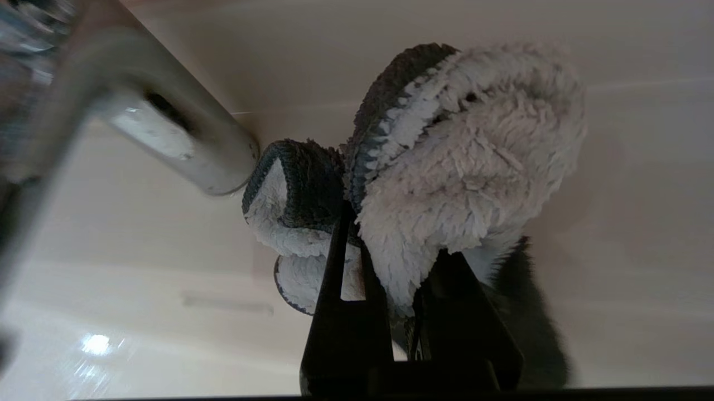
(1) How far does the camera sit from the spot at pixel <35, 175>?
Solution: 0.128 meters
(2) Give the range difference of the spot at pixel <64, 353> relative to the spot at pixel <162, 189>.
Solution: 0.091 meters
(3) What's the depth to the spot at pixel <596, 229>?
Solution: 0.143 meters
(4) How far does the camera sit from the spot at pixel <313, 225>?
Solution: 0.123 meters
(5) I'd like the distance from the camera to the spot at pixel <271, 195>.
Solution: 0.127 meters
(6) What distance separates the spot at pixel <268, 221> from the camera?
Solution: 0.129 meters
